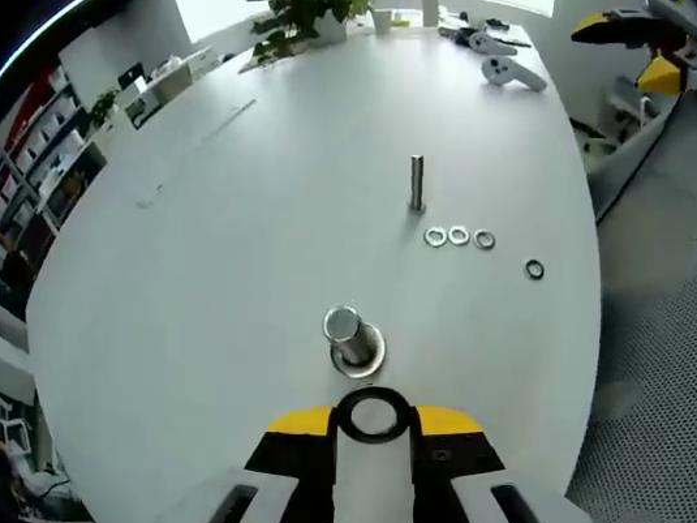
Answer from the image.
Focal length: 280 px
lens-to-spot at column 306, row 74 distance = 50.8 centimetres.
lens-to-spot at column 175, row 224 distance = 30.4 centimetres.
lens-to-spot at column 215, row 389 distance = 18.6 centimetres.
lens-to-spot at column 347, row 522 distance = 12.0 centimetres.
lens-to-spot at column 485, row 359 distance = 16.5 centimetres.
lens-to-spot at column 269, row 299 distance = 22.0 centimetres.
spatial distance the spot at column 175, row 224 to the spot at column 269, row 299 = 19.7 centimetres.
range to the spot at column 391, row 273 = 21.3 centimetres.
